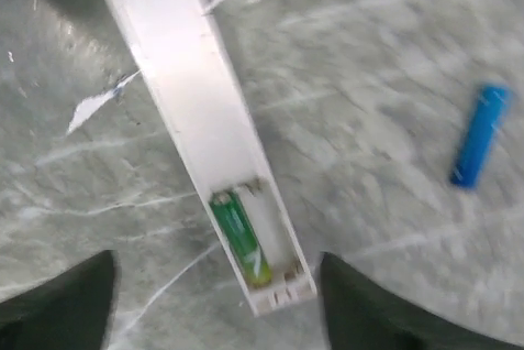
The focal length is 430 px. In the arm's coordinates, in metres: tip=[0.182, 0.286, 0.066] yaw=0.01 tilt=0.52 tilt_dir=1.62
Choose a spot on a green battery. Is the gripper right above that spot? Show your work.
Green battery: at (226, 205)
Where the gripper would land: (219, 235)
Offset right in the picture ≈ 0.003 m
Offset up in the picture ≈ 0.013 m
Picture right, in the arm's axes = (cos(yaw), sin(yaw)) = (cos(0.01), sin(0.01)) = (1.000, 0.010)
Picture up, in the arm's axes = (-sin(yaw), cos(yaw)) = (-0.010, 1.000)
Move = offset right · picture right + offset up · picture up = 0.003 · (1.000, 0.010) + 0.013 · (-0.010, 1.000) = (0.003, 0.013) m
New position = tip + move = (0.182, 0.286) + (0.003, 0.013) = (0.185, 0.299) m
Distance to move = √(0.003² + 0.013²) = 0.013 m
Lined up (within 0.02 m)? 0.013 < 0.02, so yes
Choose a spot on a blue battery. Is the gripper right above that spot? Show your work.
Blue battery: at (494, 97)
Where the gripper would land: (219, 235)
Offset right in the picture ≈ 0.107 m
Offset up in the picture ≈ 0.052 m
Picture right, in the arm's axes = (cos(yaw), sin(yaw)) = (cos(0.01), sin(0.01)) = (1.000, 0.010)
Picture up, in the arm's axes = (-sin(yaw), cos(yaw)) = (-0.010, 1.000)
Move = offset right · picture right + offset up · picture up = 0.107 · (1.000, 0.010) + 0.052 · (-0.010, 1.000) = (0.106, 0.053) m
New position = tip + move = (0.182, 0.286) + (0.106, 0.053) = (0.288, 0.339) m
Distance to move = √(0.106² + 0.053²) = 0.119 m
Lined up (within 0.02 m)? 0.119 ≥ 0.02, so no
